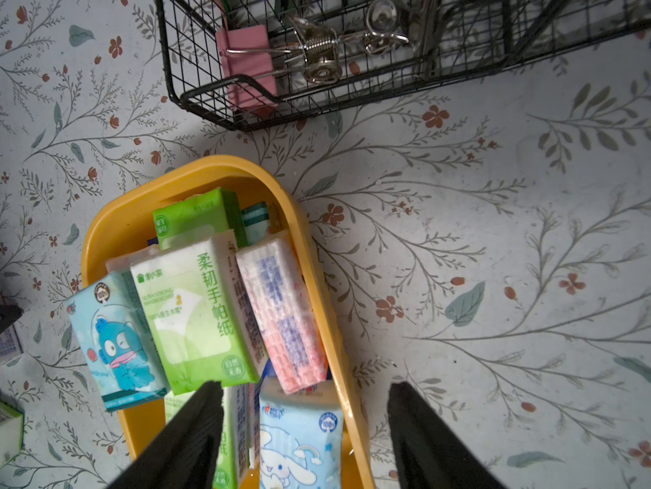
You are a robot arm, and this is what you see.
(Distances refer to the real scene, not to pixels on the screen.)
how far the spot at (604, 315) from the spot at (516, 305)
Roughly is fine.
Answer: Around 5 cm.
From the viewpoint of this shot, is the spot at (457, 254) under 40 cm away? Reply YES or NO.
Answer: YES.
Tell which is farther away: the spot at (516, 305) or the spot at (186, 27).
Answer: The spot at (186, 27), I'd say.
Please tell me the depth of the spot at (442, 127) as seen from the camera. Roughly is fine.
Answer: Somewhere near 19 cm.
